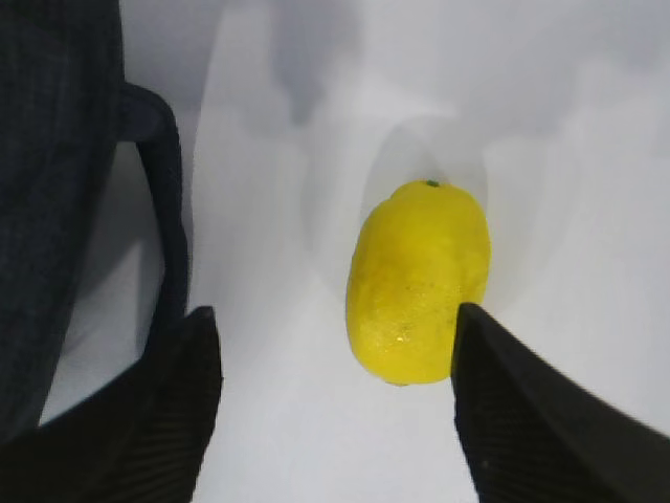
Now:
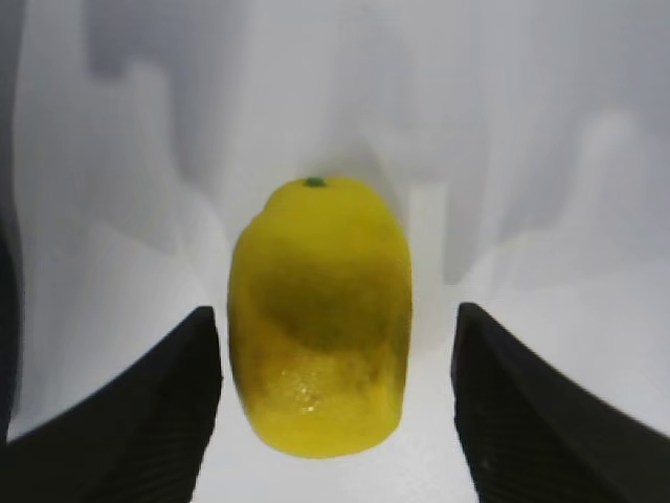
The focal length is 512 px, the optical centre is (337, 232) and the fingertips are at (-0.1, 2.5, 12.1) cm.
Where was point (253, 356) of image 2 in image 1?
[370, 290]
